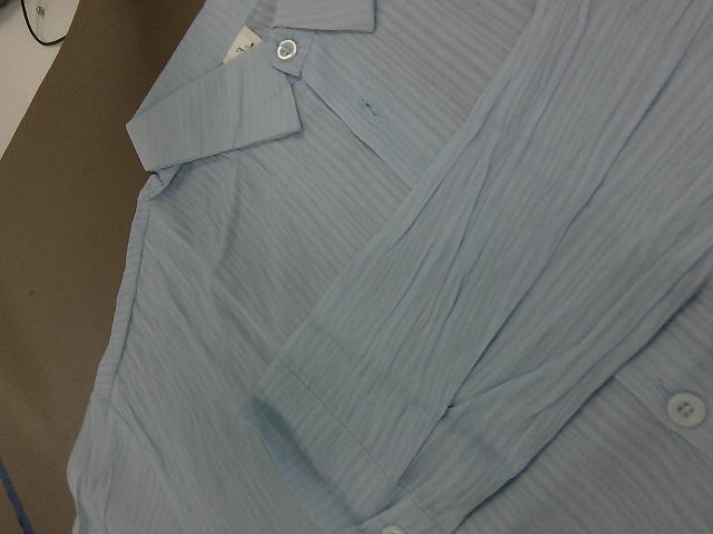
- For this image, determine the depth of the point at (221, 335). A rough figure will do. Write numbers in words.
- thirty centimetres
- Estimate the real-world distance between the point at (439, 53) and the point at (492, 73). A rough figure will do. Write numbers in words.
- three centimetres
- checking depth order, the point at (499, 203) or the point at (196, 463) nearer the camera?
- the point at (499, 203)
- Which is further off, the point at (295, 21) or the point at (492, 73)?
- the point at (295, 21)
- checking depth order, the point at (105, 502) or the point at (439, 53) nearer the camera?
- the point at (439, 53)
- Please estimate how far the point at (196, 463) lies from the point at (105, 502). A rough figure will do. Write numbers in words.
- nine centimetres
